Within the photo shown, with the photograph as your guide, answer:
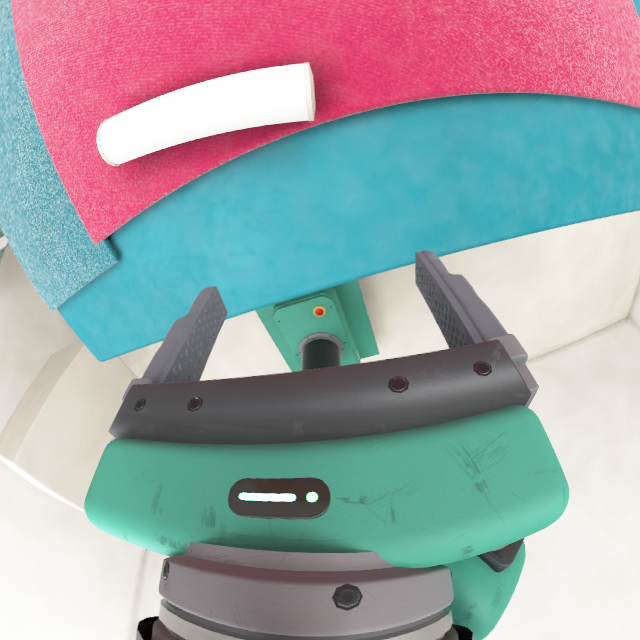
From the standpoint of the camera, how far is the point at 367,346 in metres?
1.33

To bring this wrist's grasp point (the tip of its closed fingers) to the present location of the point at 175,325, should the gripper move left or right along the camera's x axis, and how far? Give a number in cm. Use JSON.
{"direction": "left", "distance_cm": 6.8}

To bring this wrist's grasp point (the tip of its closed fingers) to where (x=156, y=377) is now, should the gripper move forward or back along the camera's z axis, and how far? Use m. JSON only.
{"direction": "back", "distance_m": 0.057}

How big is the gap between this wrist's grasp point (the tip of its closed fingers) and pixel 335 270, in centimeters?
29.3

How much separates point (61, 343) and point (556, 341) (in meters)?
3.48

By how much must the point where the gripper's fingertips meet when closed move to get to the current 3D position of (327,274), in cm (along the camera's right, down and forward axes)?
(1.5, -5.2, 29.0)

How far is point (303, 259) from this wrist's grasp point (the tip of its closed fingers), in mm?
285

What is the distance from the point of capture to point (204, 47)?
20.9cm

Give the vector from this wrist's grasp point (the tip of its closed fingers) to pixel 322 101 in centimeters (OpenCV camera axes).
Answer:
(0.6, -24.5, 11.6)

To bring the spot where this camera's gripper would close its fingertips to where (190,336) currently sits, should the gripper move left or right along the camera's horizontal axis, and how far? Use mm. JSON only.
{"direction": "left", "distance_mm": 56}

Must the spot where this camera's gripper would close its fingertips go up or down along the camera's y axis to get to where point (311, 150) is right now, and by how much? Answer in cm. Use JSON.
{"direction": "up", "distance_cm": 20.5}

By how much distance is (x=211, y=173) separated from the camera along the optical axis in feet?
1.11

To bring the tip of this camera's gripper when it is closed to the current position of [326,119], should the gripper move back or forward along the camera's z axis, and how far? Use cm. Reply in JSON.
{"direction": "forward", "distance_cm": 13.3}

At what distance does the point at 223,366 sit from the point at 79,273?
50.12 inches

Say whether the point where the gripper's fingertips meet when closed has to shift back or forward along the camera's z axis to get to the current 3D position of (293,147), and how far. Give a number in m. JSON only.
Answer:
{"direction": "forward", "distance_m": 0.171}

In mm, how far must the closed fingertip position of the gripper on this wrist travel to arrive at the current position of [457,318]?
81

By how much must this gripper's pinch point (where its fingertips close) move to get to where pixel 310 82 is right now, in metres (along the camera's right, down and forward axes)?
(-0.007, -0.213, 0.054)

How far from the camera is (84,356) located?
884mm

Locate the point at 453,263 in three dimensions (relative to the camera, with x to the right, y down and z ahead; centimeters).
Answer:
(62.8, -26.6, 119.5)

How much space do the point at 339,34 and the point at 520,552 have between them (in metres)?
0.45
